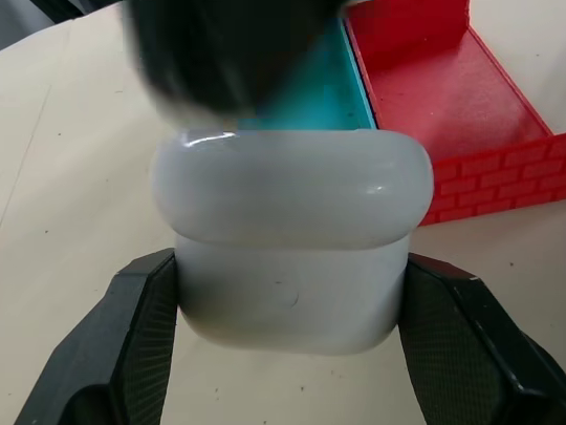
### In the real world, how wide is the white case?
Side to side, the width of the white case is about 50 millimeters.

